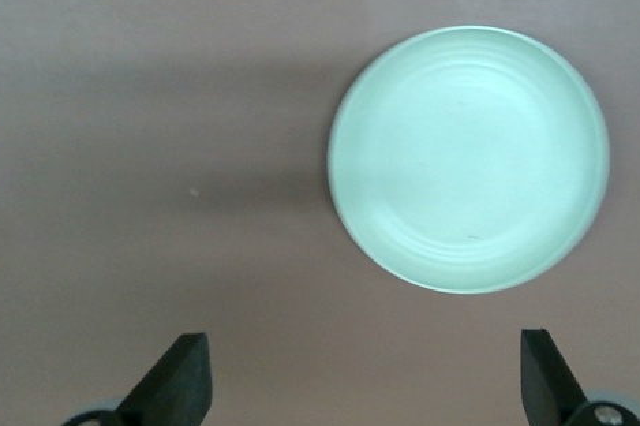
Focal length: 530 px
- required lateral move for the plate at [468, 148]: right
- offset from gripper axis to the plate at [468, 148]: right by 71mm / up by 28mm
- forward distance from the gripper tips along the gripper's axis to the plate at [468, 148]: 287mm
